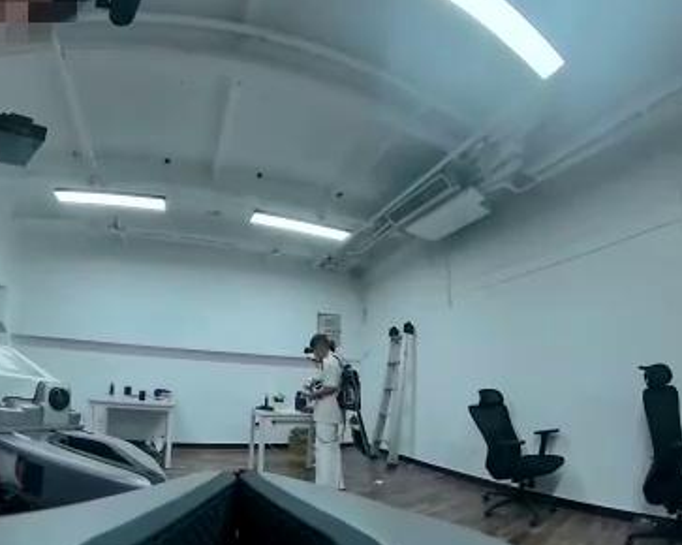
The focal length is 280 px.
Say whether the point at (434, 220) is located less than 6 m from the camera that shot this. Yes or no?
Yes.
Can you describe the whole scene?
A person in light clothes stands beside a white table near the back of a room with white walls and a wood-look floor, and another white table with small items on it is to the left. A ladder leans against the right wall, and two black office chairs are on the right side. Long ceiling lights are on overhead, and grey and white equipment fills the lower left and bottom of the view.
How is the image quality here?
The image is a bit soft and hazy, with a cool bluish tint and wide-angle distortion.
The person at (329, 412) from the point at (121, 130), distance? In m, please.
Looks like 3.47 m.
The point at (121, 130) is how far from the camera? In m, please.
It's 2.26 m away.
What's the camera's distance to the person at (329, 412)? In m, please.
2.40 m.
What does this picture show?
It shows a wide view of a white-walled room where a person in light clothes with a dark backpack stands by a white table.
